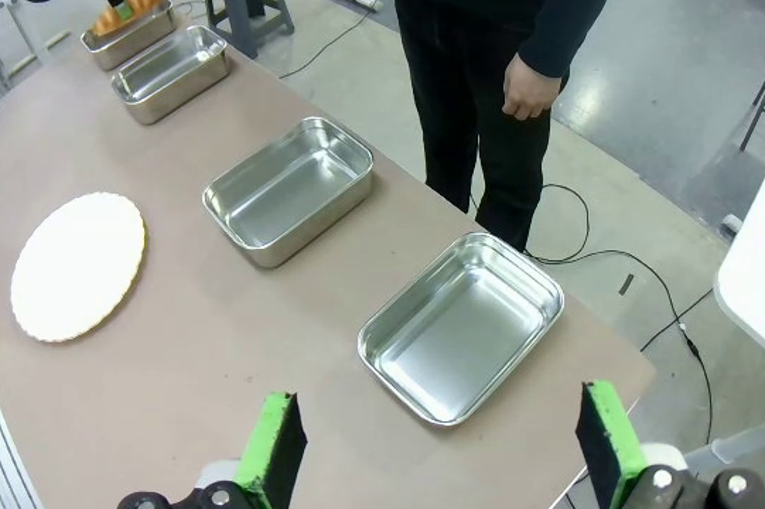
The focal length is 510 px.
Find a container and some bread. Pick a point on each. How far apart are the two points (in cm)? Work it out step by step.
Container: at (286, 192), depth: about 61.8 cm
Bread: at (144, 0), depth: about 77.0 cm
Offset across the image: about 52.0 cm
Depth offset = 77.0 - 61.8 = 15.2 cm
Distance = sqrt(offset across the image^2 + depth offset^2) = sqrt(52.0^2 + 15.2^2) = 54.2 cm
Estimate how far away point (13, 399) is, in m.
0.473
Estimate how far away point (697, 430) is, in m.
1.260
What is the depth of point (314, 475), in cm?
44.4
